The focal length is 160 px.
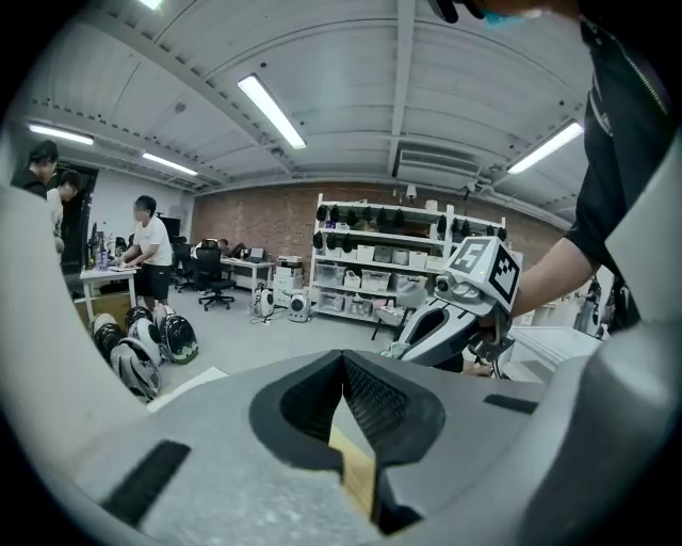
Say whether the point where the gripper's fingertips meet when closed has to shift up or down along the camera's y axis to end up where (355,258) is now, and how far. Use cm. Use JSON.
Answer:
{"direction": "up", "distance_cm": 25.3}

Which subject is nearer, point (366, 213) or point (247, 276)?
point (366, 213)

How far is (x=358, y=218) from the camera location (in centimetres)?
249.2

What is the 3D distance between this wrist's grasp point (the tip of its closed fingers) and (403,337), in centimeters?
12.8

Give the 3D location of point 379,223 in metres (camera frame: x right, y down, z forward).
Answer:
(0.595, -0.734, 2.352)

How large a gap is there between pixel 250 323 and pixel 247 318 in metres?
0.181

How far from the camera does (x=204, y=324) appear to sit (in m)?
1.719

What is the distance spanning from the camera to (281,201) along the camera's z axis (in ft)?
10.929

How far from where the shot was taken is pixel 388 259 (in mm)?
2363

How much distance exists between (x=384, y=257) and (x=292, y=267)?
163.6 centimetres

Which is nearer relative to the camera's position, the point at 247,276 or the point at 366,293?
the point at 366,293

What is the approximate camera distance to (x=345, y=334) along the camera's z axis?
216.7 cm

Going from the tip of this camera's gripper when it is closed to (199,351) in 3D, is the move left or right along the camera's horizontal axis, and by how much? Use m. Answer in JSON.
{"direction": "left", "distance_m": 1.450}

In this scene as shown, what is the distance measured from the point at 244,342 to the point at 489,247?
2.112 m

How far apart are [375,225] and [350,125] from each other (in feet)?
5.091

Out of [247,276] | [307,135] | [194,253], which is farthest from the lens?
[247,276]

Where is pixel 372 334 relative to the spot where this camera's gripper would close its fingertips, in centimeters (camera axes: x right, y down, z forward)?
(45.3, 86.3, 211.9)

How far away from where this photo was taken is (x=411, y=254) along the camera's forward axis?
2.276 metres

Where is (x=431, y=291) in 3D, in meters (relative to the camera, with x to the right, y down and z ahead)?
(1.482, 0.331, 2.426)

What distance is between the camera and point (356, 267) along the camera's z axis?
2628 mm

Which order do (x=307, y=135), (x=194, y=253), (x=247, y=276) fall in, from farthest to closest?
1. (x=247, y=276)
2. (x=194, y=253)
3. (x=307, y=135)

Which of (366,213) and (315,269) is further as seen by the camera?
(315,269)

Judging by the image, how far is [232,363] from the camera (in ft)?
4.052

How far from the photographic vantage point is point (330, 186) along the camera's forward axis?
10.209 ft

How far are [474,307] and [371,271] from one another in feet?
7.358

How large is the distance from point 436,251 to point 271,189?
12.239 ft

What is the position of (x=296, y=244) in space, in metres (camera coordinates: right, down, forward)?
(-0.933, -0.569, 3.317)
